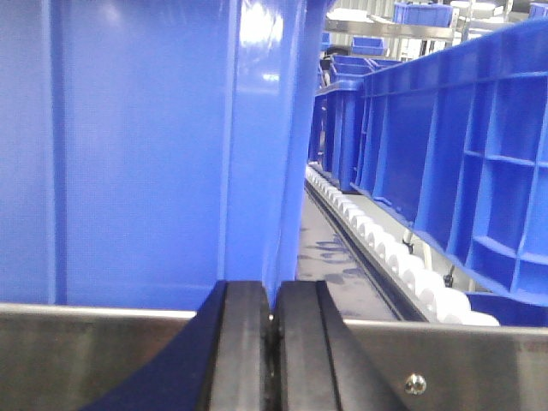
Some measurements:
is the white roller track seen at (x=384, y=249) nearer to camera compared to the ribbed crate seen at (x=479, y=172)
No.
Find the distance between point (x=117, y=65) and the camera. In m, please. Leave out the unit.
0.179
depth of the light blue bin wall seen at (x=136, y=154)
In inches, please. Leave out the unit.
7.3
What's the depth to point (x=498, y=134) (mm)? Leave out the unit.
262
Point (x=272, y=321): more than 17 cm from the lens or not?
No.
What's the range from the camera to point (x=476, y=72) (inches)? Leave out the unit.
11.5
